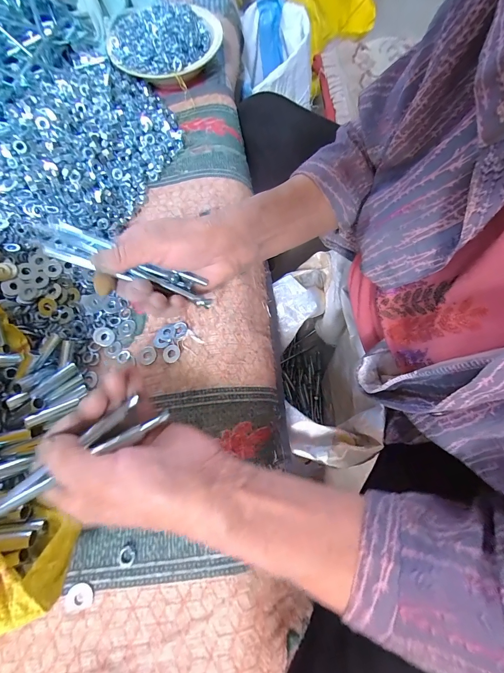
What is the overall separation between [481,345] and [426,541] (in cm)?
13.0

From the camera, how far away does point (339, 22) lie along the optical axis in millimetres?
824

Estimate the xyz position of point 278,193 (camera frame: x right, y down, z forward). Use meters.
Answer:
(0.025, -0.139, 0.284)

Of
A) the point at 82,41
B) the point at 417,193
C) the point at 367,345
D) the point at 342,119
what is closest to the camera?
the point at 417,193

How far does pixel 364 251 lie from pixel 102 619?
365mm

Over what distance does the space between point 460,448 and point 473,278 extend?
138 mm

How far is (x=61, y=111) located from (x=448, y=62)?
1.370 ft

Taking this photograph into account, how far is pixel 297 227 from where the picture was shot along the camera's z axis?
0.30 meters

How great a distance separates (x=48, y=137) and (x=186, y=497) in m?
0.42

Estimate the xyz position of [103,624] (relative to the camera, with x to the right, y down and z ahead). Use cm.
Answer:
(-10.9, 20.8, 24.9)

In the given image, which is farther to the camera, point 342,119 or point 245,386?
point 342,119

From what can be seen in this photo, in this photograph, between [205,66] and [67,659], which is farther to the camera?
[205,66]

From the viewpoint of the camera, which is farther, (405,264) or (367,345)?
(367,345)

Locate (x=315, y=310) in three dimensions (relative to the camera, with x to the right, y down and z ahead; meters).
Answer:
(0.094, -0.042, 0.459)

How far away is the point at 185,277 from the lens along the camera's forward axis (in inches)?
10.54

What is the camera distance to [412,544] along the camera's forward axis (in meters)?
0.21

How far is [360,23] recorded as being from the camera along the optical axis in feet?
2.69

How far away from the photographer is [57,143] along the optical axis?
0.35m

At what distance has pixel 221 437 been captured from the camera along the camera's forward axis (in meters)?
0.29

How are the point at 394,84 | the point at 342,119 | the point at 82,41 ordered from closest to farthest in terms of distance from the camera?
the point at 394,84
the point at 82,41
the point at 342,119

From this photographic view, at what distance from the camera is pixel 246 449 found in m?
0.29

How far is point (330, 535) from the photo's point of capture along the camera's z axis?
209 millimetres

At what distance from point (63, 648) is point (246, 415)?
0.669 feet
